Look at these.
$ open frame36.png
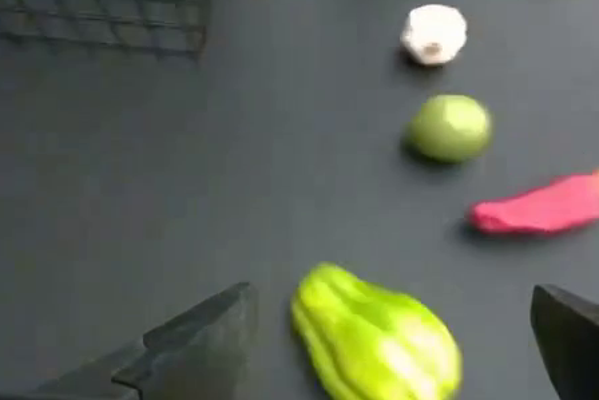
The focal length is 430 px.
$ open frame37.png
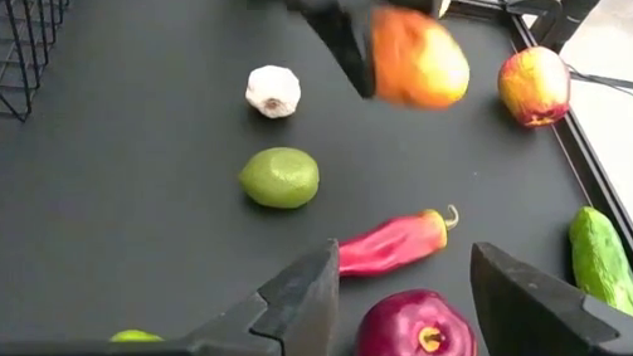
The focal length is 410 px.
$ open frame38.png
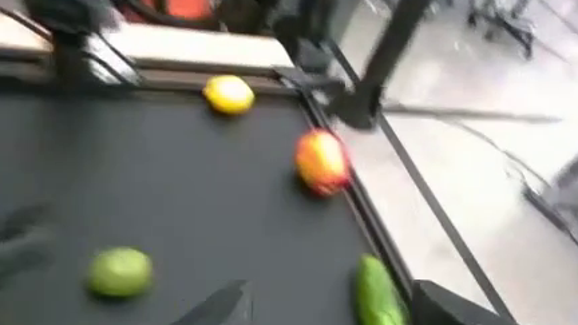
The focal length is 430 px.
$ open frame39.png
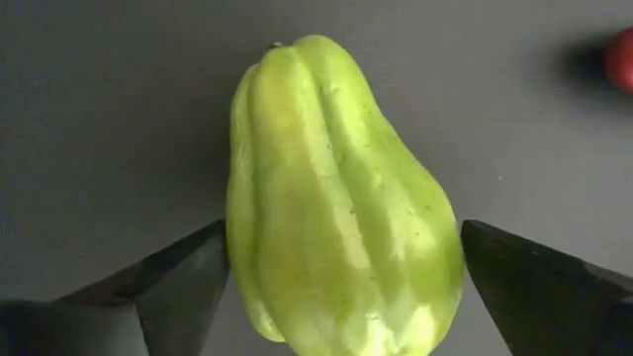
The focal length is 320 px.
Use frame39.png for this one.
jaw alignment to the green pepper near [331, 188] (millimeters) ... 7 left and 25 up
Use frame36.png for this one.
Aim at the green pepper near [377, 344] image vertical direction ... down
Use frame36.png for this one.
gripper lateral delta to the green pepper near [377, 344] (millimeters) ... 2 left
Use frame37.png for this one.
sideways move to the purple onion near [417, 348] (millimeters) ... 15 right
